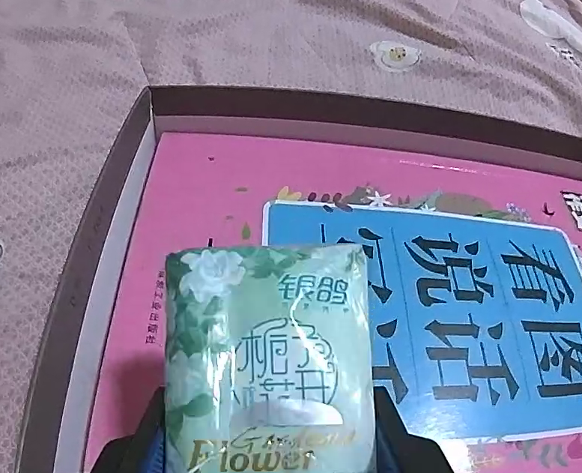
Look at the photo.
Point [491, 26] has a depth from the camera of 14.6 in.
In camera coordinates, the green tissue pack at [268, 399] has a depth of 3.7 in.
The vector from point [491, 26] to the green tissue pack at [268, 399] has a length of 16.1 in.
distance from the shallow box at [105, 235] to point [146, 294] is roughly 1.2 in
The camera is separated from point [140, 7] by 12.5 in.
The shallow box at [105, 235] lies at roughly 6.9 in from the camera.
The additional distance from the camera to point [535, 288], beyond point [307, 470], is 4.4 in.
